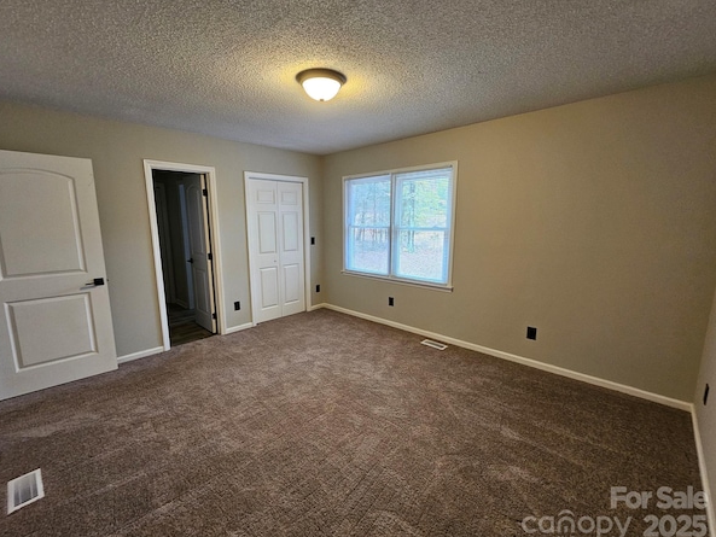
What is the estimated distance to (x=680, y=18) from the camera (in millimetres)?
1557

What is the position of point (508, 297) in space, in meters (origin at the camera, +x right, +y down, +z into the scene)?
(1.55, 0.30, 3.24)

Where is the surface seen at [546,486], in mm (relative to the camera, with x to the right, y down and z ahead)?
(1038, 1209, 1744)

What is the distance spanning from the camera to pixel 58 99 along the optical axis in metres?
2.40

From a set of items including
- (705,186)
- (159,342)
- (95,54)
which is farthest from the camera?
(159,342)

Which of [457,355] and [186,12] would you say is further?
[457,355]

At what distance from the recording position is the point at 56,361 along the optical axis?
8.86 ft

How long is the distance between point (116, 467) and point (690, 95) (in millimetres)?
4512

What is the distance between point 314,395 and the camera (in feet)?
8.55

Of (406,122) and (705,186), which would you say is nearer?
(705,186)

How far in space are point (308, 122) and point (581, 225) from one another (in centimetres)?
272

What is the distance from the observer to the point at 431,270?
3.84 m

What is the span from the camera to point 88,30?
5.09 ft

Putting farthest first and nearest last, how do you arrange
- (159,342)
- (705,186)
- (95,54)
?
(159,342)
(705,186)
(95,54)

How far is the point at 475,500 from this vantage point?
1655 mm

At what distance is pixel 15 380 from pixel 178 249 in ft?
9.84

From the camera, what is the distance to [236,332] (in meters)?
4.05

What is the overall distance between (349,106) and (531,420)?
291 cm

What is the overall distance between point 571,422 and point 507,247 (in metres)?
1.60

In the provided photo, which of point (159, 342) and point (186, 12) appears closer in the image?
point (186, 12)

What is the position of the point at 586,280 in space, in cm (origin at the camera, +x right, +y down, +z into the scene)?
(200, 11, 278)

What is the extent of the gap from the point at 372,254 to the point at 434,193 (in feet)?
4.04

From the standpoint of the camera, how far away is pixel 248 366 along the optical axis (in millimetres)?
3115
